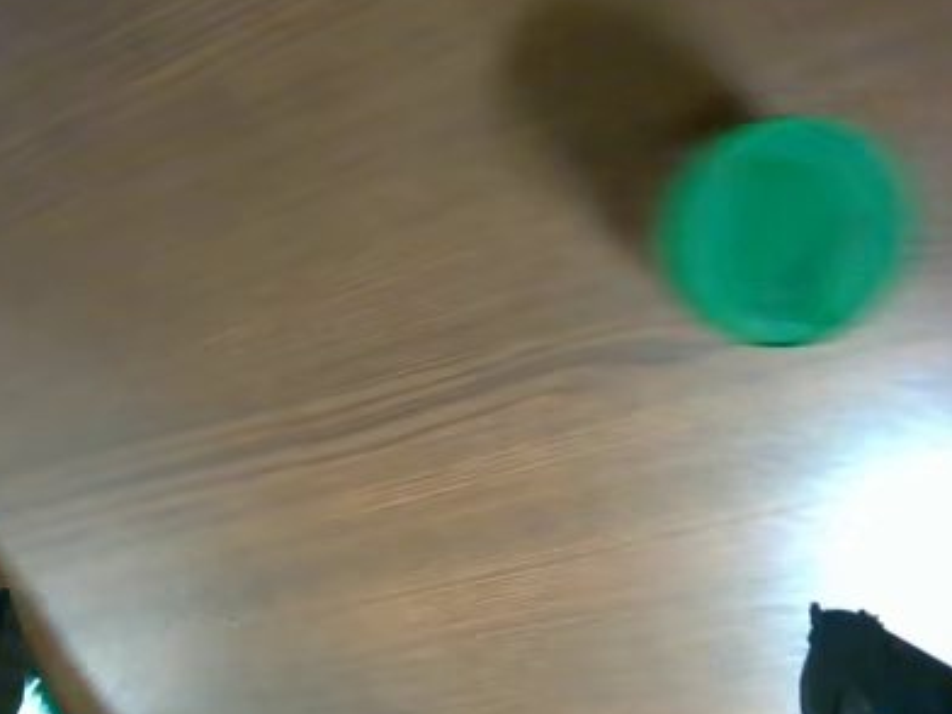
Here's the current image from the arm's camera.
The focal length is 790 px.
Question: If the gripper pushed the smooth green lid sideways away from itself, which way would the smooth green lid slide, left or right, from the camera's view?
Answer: right

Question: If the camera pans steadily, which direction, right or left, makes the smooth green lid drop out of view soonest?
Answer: left

